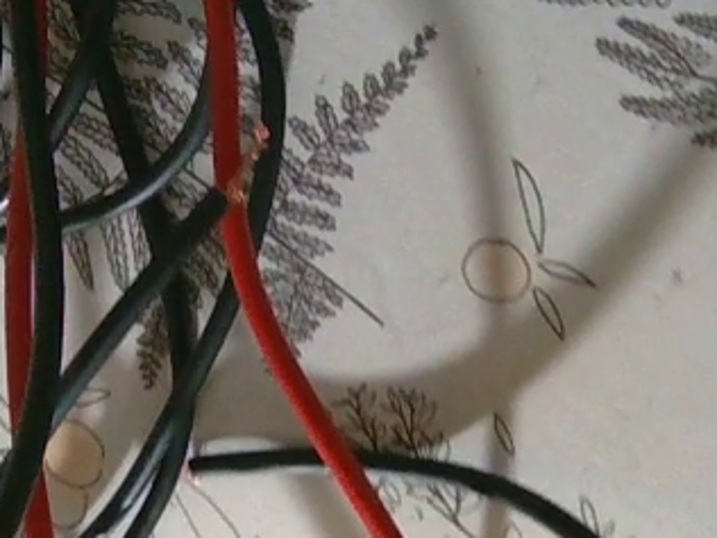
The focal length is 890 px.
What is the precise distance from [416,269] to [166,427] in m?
0.040

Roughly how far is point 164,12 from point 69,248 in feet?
0.115

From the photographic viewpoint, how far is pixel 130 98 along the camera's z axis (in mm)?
117

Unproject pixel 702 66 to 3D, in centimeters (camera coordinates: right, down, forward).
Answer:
(4.0, -2.3, 10.4)

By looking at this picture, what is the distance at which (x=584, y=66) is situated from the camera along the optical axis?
0.106m

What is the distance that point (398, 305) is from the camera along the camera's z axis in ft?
0.377

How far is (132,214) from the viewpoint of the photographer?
12.0 cm

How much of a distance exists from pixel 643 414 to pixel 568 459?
0.036 ft

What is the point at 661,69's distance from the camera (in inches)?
4.12

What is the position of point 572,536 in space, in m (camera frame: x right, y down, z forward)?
(0.028, 0.035, 0.115)

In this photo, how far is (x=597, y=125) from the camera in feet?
0.351

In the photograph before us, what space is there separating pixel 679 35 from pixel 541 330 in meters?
0.038

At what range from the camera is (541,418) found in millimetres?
114

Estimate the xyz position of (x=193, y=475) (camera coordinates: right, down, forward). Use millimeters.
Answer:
(-23, 29, 124)

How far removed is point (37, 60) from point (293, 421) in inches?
2.22

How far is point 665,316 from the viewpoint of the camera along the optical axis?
0.109 metres

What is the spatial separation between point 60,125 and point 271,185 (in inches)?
1.12

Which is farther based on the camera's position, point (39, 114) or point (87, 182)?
point (87, 182)

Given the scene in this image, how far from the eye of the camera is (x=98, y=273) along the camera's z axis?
0.122 metres
